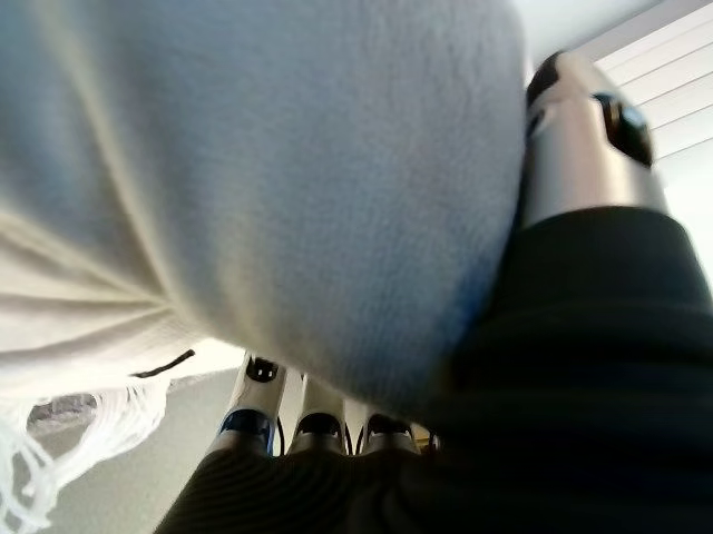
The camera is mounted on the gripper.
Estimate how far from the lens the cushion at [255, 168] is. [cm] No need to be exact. 6 cm
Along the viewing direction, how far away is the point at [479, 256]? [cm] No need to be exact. 6 cm
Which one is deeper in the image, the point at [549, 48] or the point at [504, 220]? the point at [549, 48]
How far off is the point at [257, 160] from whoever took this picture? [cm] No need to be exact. 6 cm
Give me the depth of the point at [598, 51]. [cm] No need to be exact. 90 cm
